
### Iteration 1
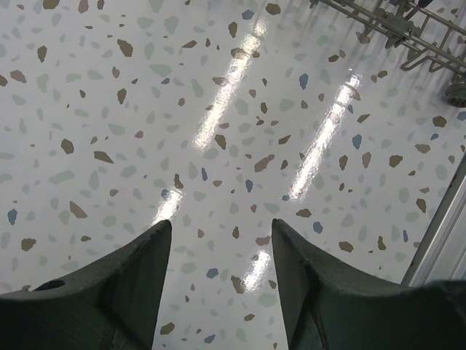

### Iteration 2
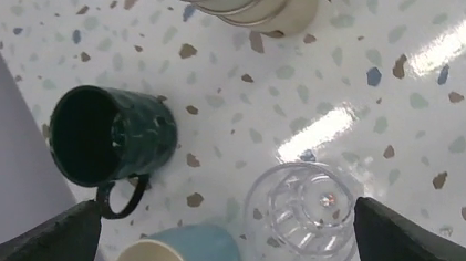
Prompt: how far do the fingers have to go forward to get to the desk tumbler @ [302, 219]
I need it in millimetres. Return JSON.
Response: {"value_mm": 120}


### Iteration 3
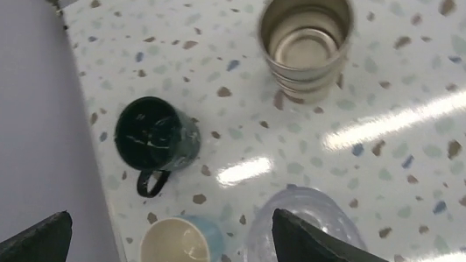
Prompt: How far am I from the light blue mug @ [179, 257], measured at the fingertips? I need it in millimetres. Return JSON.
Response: {"value_mm": 296}

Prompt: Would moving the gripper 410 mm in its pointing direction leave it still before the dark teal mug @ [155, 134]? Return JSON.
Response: {"value": false}

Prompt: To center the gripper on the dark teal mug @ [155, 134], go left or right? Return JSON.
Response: {"value": "left"}

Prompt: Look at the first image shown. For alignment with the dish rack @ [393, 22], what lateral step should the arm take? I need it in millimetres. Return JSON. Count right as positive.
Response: {"right_mm": 164}

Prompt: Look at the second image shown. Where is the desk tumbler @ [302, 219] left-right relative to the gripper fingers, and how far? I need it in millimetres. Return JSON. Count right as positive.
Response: {"right_mm": 55}

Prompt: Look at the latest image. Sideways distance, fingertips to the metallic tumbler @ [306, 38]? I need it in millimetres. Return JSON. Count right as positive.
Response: {"right_mm": 128}

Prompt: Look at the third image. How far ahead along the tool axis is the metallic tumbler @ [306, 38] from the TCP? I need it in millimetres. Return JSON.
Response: {"value_mm": 244}

